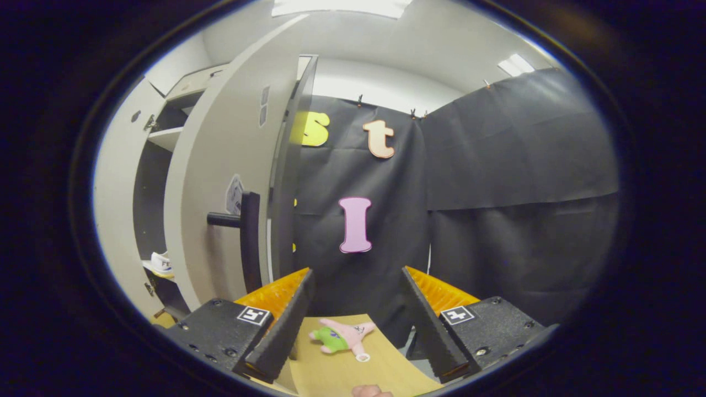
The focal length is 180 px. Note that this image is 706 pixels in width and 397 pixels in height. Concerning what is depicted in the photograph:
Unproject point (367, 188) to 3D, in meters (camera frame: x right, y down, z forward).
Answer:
(0.070, -0.084, 0.881)

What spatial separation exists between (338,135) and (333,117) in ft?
0.463

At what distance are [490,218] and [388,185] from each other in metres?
0.539

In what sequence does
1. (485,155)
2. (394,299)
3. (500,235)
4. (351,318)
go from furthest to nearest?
(394,299)
(351,318)
(485,155)
(500,235)

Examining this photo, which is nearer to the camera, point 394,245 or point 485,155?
point 485,155

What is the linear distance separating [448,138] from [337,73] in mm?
926

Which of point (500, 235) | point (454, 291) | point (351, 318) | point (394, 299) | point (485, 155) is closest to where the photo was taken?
point (454, 291)

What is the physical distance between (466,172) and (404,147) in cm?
39.9

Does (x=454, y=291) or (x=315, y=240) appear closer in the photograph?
(x=454, y=291)

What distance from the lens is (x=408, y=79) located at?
1054mm

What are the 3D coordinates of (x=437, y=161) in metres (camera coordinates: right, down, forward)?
(0.463, -0.257, 0.872)

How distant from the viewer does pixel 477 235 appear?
2.099ft

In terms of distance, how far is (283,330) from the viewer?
0.062 m

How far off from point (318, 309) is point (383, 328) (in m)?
0.464

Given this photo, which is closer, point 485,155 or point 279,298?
point 279,298

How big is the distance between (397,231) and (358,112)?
817mm

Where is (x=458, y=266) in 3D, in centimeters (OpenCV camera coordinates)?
(52.8, 36.3, 72.0)

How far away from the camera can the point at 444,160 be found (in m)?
0.823

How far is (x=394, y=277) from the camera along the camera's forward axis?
0.876m

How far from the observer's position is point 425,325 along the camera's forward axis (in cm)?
7.1

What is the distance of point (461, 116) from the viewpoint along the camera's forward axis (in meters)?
0.687

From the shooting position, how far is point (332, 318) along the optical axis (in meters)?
0.739

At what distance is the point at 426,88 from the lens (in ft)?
3.503
